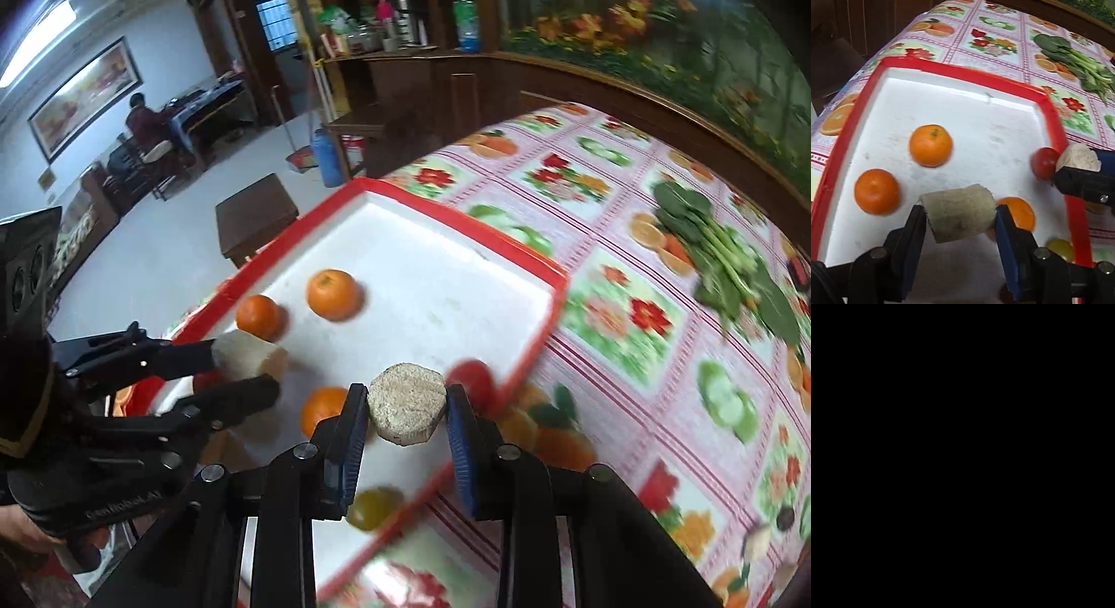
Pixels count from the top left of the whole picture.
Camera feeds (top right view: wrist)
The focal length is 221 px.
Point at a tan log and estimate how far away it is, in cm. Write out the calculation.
Position in the image: (961, 213)
Edges: (955, 188), (965, 238)
Apparent size = √((965 - 955)² + (238 - 188)²) = 51 px
Actual size ≈ 2.7 cm
Depth = focal length · actual size / apparent size = 221 · 2.7 / 51 = 11.7 cm
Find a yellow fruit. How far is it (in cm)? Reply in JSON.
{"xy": [1060, 248], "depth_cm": 14.9}
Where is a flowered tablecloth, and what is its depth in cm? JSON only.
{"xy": [997, 40], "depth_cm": 37.6}
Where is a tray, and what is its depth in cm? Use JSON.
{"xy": [1051, 111], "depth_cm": 23.6}
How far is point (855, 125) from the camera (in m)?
0.179
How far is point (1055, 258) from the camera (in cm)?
7.3
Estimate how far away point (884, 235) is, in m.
0.147
